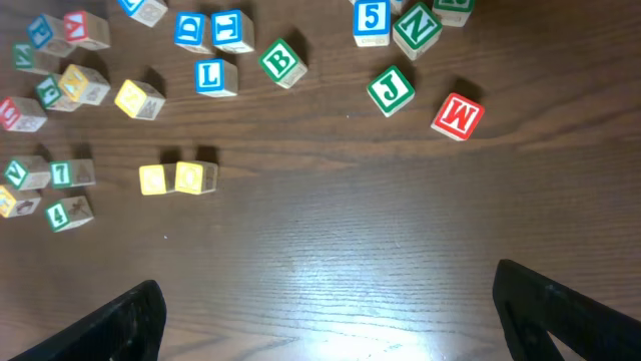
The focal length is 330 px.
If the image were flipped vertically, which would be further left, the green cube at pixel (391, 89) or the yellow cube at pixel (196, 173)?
the yellow cube
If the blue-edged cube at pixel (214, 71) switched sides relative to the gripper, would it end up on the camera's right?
yes
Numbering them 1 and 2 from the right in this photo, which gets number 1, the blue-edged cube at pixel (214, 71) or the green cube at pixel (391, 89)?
the green cube
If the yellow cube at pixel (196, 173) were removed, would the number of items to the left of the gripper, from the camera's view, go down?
yes
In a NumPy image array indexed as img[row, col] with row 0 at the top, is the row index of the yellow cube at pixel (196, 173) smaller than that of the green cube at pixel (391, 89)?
no
